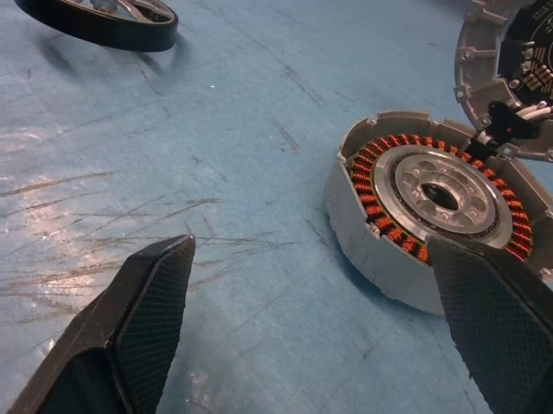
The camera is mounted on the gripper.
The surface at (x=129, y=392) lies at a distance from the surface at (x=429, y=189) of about 5.5 inches.
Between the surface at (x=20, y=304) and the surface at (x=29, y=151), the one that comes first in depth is the surface at (x=20, y=304).
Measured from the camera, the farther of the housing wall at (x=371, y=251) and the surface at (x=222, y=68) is the surface at (x=222, y=68).
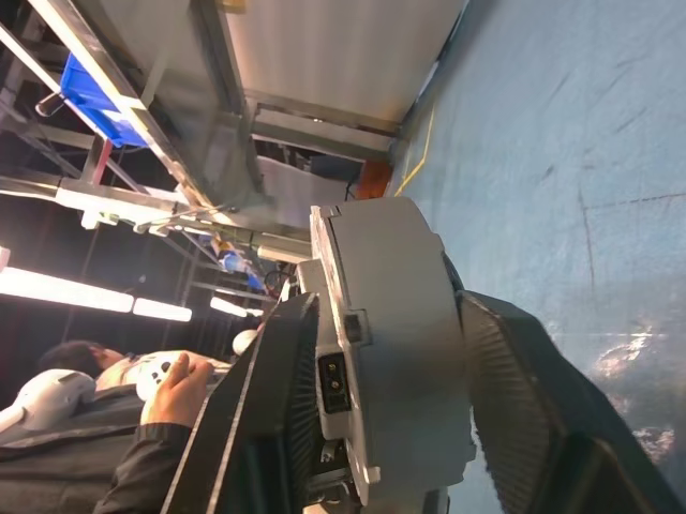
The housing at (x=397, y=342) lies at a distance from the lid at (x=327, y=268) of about 1.1 inches.
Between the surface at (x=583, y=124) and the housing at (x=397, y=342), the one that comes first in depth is the housing at (x=397, y=342).
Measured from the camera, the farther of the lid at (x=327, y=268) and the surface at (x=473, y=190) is the surface at (x=473, y=190).
